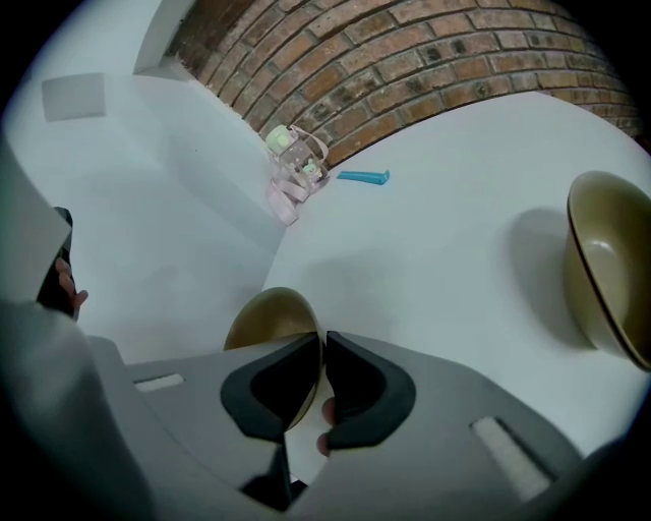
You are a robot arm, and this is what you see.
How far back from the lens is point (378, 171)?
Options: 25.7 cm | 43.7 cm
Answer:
25.7 cm
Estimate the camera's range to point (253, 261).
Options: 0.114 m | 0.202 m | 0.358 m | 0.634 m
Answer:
0.358 m
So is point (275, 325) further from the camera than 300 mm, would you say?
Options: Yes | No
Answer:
No
